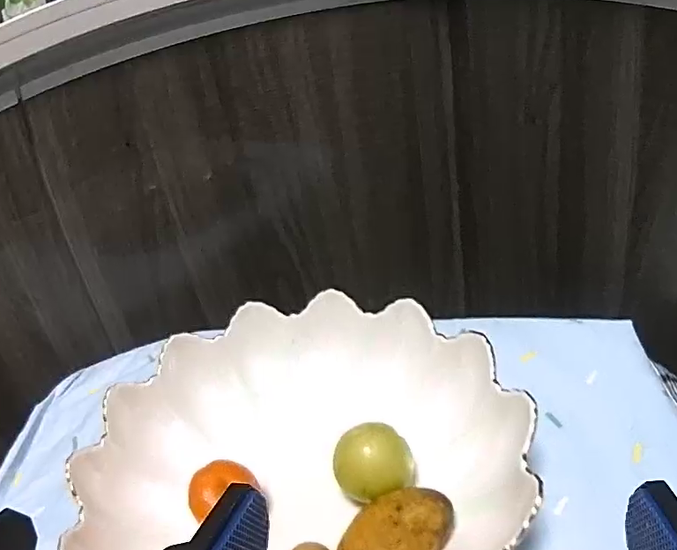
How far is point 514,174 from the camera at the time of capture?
21.27 inches

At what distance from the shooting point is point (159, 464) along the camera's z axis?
34.8 cm

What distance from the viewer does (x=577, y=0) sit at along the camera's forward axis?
1.221ft

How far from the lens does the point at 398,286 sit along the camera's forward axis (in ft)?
2.254

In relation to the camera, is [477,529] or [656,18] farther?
[656,18]

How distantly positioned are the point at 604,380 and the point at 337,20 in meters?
0.419

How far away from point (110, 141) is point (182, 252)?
0.458ft

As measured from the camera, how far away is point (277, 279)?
2.005ft

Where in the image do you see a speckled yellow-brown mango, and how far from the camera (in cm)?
(395, 545), 24.8 cm

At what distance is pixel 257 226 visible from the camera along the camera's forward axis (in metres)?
0.573

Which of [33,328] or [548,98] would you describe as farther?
[33,328]

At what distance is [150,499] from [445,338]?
227 mm

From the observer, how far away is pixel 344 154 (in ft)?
1.901

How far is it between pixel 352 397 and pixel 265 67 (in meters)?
0.326

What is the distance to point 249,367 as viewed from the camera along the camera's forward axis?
39.7cm

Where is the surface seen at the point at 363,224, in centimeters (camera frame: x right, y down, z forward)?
(2.8, -5.8, 62.6)

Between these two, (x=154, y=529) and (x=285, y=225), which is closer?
(x=154, y=529)

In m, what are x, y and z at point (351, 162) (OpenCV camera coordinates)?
(0.011, -0.123, 0.588)
